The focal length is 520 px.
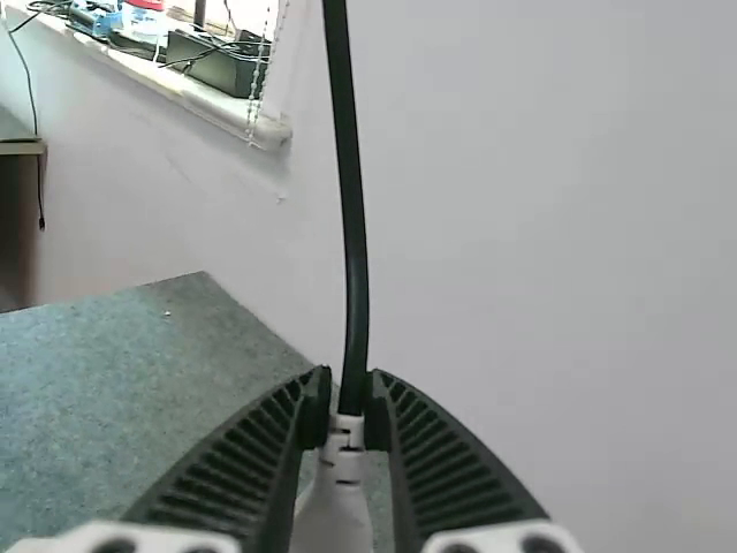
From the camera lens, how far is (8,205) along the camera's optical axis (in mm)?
1264

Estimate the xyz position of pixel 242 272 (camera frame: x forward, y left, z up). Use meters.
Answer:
(0.751, 0.199, 0.007)

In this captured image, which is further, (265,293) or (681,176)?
(265,293)

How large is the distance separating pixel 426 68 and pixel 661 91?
0.213 metres

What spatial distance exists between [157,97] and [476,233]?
1.863 feet

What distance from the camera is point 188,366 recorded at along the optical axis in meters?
0.621

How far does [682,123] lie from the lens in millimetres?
376

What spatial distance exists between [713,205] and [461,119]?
0.223 metres

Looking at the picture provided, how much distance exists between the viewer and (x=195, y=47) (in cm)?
72.2

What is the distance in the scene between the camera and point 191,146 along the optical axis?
76.5 centimetres

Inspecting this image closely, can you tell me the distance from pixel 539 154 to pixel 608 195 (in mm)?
68

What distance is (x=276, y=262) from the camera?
0.701 metres

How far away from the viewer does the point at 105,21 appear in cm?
80.6

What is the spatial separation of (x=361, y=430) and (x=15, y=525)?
444 millimetres

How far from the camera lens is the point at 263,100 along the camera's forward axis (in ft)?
2.112

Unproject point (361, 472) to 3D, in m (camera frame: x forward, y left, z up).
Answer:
(0.112, 0.004, -0.042)

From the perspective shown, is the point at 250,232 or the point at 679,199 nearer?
the point at 679,199

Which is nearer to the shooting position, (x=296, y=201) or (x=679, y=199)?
(x=679, y=199)

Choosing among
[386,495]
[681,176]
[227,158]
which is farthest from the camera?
[227,158]

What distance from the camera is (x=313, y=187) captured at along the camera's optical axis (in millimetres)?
633

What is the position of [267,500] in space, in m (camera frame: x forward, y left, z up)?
(0.084, 0.018, -0.036)

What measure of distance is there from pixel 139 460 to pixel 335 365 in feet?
0.820

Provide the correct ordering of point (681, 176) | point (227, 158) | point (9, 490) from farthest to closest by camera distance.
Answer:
point (227, 158) > point (9, 490) > point (681, 176)
